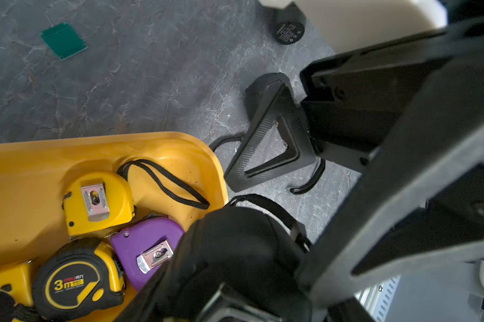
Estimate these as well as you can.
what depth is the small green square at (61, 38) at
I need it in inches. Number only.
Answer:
8
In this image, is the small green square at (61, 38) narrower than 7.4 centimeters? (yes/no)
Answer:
Yes.
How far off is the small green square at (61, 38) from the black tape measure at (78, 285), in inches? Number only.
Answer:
9
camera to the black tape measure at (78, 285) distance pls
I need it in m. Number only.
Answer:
0.17
